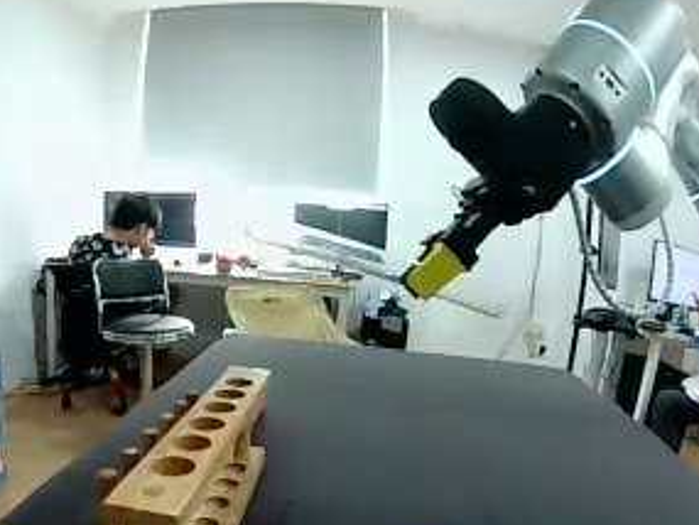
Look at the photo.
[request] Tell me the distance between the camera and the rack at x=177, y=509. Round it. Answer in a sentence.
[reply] The depth of the rack at x=177, y=509 is 0.2 m.
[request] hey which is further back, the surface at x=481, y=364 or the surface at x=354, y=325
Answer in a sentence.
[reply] Of the surface at x=481, y=364 and the surface at x=354, y=325, the one farther from the camera is the surface at x=354, y=325.
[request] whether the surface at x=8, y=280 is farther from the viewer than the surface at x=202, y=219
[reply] no
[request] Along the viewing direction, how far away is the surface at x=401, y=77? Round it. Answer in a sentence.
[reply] From the viewpoint of this photo, the surface at x=401, y=77 is 2.8 m away.
